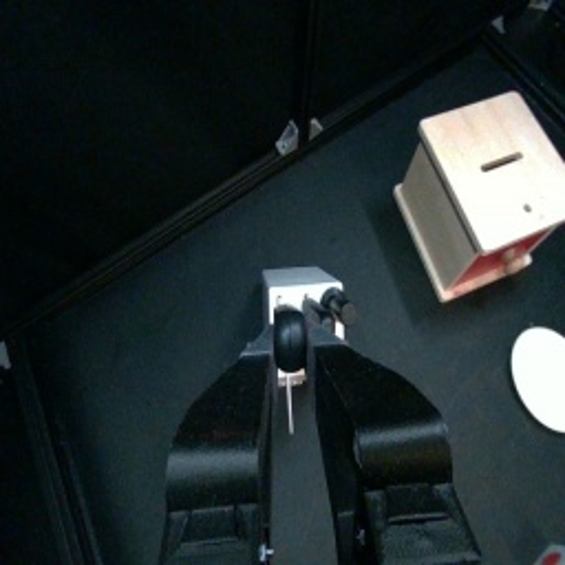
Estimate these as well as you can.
which one is more distant the surface at (142, 473) or the surface at (338, 162)
(a) the surface at (338, 162) (b) the surface at (142, 473)

a

Can you tell me whether the surface at (491, 281) or the surface at (71, 73) is closer to the camera?
(a) the surface at (491, 281) (b) the surface at (71, 73)

b

In this image, is the surface at (93, 389) over 0.2 meters away from the camera?
(a) No (b) Yes

b

Tell me the distance between the camera and the surface at (162, 263).
(a) 0.47 meters (b) 1.59 meters (c) 1.06 meters (d) 0.70 meters

a

